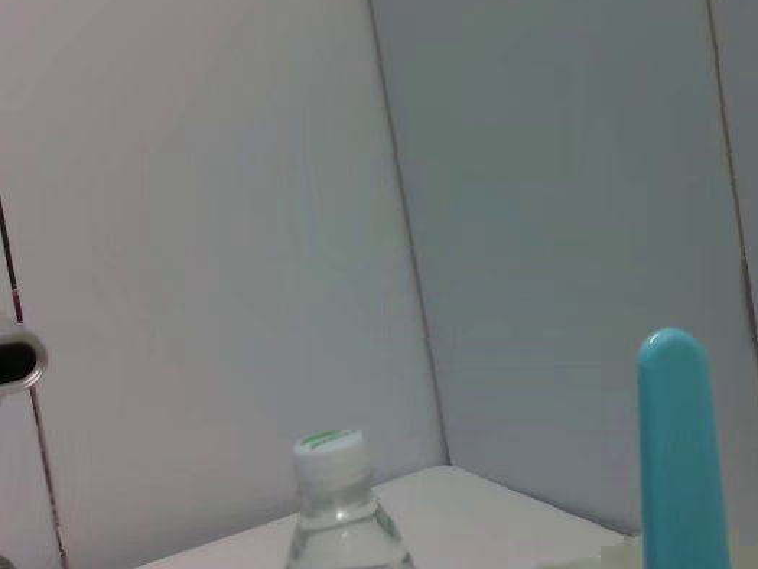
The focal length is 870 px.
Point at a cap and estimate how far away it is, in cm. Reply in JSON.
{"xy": [332, 459], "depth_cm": 35.4}
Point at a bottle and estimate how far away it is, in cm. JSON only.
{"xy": [344, 532], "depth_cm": 35.8}
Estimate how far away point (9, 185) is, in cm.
73.6
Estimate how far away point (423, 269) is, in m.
0.863
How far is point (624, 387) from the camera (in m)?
0.634
